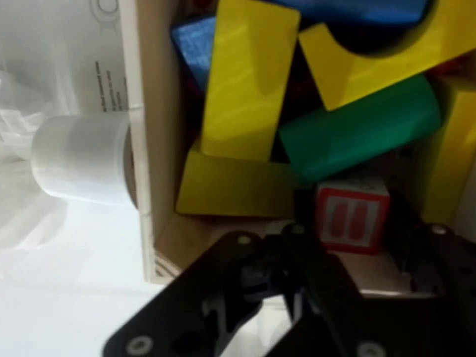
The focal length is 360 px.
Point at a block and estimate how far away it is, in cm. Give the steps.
Pixel: (256, 24)
Edges: (210, 75), (286, 84)
Span in pixels = √((286 − 210)² + (84 − 75)²) = 77 px
Actual span ≈ 2.9 cm
Distance from the camera = focal length × actual span ÷ span in pixels = 360 × 2.9 ÷ 77 = 13.6 cm
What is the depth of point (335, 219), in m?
0.151
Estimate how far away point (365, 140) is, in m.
0.142
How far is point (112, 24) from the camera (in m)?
0.170
